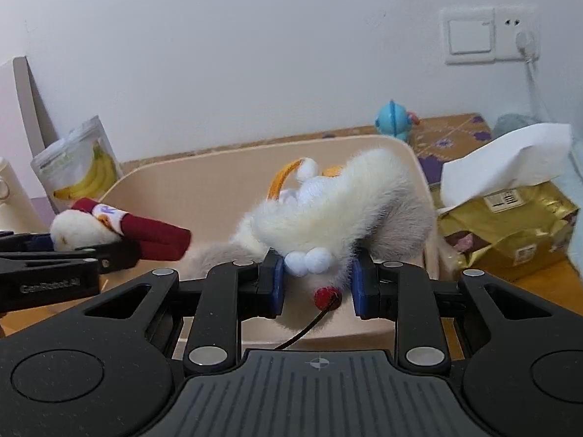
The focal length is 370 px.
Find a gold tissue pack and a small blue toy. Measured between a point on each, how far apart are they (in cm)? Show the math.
Gold tissue pack: pixel (505, 217), depth ≈ 27.0 cm
Small blue toy: pixel (394, 118), depth ≈ 48.9 cm
Offset in the image plane ≈ 11.6 cm
Depth offset = 48.9 − 27.0 = 21.9 cm
Distance = √(offset in the image plane² + depth offset²) = √(11.6² + 21.9²) = 24.8 cm
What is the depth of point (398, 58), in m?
0.542
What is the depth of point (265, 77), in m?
0.570
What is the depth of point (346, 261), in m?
0.117
